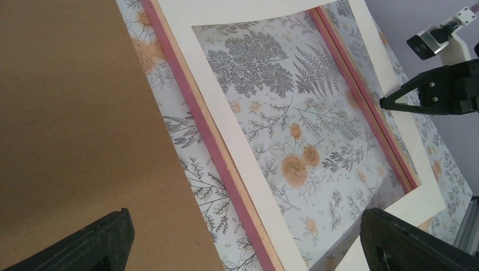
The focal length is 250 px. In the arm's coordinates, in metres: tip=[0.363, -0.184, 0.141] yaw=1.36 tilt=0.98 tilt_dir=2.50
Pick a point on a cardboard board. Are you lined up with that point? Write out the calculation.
Cardboard board: pixel (90, 163)
Where the gripper would land if lowered straight down: (160, 234)
Offset right in the image ≈ -0.060 m
Offset up in the image ≈ 0.050 m
Image right, in the arm's axes = (cos(yaw), sin(yaw)) = (cos(1.36), sin(1.36)) = (0.209, 0.978)
Image up, in the arm's axes = (-sin(yaw), cos(yaw)) = (-0.978, 0.209)
Move = offset right * image right + offset up * image up = -0.060 * (0.209, 0.978) + 0.050 * (-0.978, 0.209) = (-0.061, -0.048) m
Goal = tip + move = (0.363, -0.184) + (-0.061, -0.048) = (0.302, -0.232) m
Distance to move = sqrt((-0.061)^2 + (-0.048)^2) = 0.078 m
Lined up (within 0.02 m)? 0.078 >= 0.02, so no
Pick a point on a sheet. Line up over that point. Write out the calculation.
Sheet: pixel (312, 161)
Where the gripper would land if lowered straight down: (160, 234)
Offset right in the image ≈ 0.187 m
Offset up in the image ≈ 0.092 m
Image right, in the arm's axes = (cos(yaw), sin(yaw)) = (cos(1.36), sin(1.36)) = (0.209, 0.978)
Image up, in the arm's axes = (-sin(yaw), cos(yaw)) = (-0.978, 0.209)
Move = offset right * image right + offset up * image up = 0.187 * (0.209, 0.978) + 0.092 * (-0.978, 0.209) = (-0.051, 0.202) m
Goal = tip + move = (0.363, -0.184) + (-0.051, 0.202) = (0.312, 0.018) m
Distance to move = sqrt((-0.051)^2 + 0.202^2) = 0.208 m
Lined up to begin with (within 0.02 m)? 0.208 >= 0.02, so no
